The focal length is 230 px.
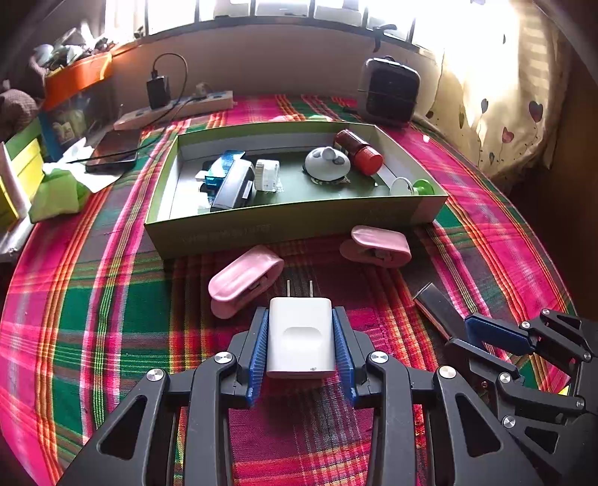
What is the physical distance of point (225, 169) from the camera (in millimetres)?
187

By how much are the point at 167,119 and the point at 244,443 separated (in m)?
0.481

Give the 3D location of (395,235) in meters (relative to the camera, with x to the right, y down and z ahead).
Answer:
(0.068, -0.013, 0.150)

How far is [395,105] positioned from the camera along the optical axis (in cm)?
33.4

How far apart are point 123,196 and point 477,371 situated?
32.7 cm

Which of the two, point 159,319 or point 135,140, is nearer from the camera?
point 159,319

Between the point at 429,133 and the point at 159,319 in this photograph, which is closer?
the point at 159,319

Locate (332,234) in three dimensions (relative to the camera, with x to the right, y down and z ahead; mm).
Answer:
(25, -14, 171)

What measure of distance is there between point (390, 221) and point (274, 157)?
0.465ft

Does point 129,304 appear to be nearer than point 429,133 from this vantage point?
Yes

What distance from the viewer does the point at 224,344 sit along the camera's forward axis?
0.380 feet

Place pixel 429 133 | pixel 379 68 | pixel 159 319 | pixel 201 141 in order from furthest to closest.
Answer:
pixel 429 133 > pixel 379 68 > pixel 201 141 > pixel 159 319

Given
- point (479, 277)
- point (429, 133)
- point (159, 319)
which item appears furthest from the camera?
point (429, 133)

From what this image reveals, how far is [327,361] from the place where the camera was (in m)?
0.096

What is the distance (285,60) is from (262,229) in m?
0.522

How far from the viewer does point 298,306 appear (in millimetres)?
111

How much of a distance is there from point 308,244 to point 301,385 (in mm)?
96

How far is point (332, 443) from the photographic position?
0.283ft

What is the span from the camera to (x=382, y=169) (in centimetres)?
24.4

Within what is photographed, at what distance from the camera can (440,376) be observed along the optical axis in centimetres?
6.1

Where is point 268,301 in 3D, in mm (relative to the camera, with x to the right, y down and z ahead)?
(-18, 28, 136)

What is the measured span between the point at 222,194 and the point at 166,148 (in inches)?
7.51

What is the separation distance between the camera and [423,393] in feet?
0.198
